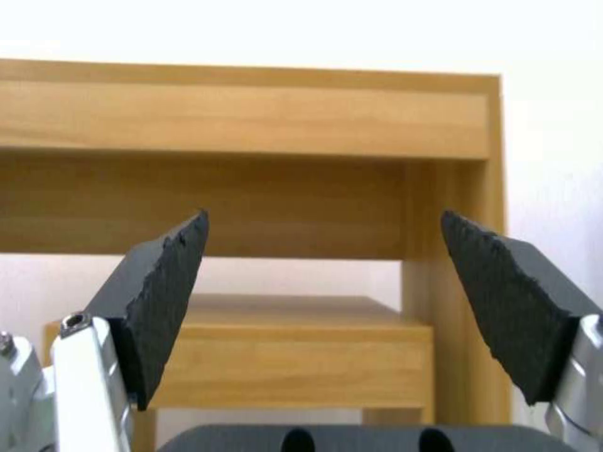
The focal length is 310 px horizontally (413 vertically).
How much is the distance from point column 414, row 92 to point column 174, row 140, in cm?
34.3cm.
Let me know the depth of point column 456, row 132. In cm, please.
45.4cm.
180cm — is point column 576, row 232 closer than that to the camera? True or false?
True.
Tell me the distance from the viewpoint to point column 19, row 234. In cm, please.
73.6cm.
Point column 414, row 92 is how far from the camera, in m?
0.441m.
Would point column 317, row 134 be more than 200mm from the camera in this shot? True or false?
True.
